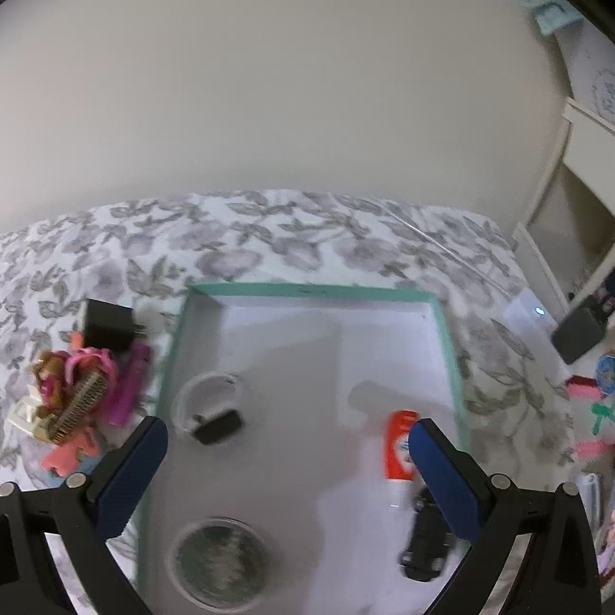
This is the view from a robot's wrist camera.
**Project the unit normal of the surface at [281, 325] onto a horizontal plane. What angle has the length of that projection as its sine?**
About 1°

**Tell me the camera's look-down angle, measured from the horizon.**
About 53°

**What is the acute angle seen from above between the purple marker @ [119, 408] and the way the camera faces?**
About 5°

